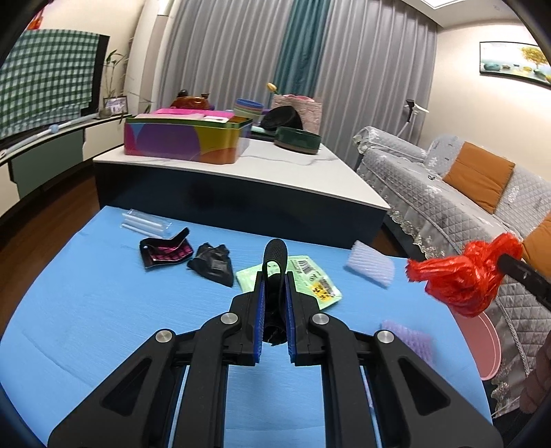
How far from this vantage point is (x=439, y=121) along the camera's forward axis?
1497 mm

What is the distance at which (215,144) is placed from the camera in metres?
0.328

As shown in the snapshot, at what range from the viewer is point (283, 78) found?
167.5 centimetres

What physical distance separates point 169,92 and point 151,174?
208.0 centimetres

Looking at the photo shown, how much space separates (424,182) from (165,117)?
43.01 inches

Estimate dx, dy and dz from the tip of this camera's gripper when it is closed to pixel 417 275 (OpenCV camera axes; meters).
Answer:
(0.122, 0.009, 0.020)

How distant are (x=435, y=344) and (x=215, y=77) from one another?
2.340 metres

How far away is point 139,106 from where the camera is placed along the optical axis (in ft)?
4.389

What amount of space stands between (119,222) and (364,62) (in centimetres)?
239.4

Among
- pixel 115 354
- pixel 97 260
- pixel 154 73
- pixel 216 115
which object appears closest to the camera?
pixel 115 354

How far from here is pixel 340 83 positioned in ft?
5.595

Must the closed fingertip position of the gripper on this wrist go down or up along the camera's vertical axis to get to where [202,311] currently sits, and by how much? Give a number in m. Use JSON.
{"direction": "down", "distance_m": 0.064}

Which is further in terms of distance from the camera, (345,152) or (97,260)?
(345,152)

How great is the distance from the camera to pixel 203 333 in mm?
64

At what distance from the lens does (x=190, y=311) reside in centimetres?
21.3

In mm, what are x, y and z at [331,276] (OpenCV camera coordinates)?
(86, 80, 311)

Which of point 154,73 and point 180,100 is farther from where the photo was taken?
point 154,73

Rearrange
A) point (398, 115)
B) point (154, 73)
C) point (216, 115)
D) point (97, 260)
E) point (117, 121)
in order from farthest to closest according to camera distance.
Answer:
point (398, 115) > point (154, 73) > point (117, 121) > point (216, 115) > point (97, 260)

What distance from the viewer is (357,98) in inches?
69.73

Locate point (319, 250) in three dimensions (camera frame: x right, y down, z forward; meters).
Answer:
(0.076, 0.045, 0.363)

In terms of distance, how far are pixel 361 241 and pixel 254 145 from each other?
0.375 meters

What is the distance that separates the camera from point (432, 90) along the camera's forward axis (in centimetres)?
154.2

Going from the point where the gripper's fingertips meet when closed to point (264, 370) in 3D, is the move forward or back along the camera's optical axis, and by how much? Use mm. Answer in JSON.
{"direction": "forward", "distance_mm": 43}

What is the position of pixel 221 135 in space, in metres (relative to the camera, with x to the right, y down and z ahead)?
(-0.090, -0.146, 0.321)

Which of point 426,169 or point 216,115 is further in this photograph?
point 426,169

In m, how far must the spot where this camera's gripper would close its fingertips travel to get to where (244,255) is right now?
0.190

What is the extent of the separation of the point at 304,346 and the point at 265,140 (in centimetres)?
67.0
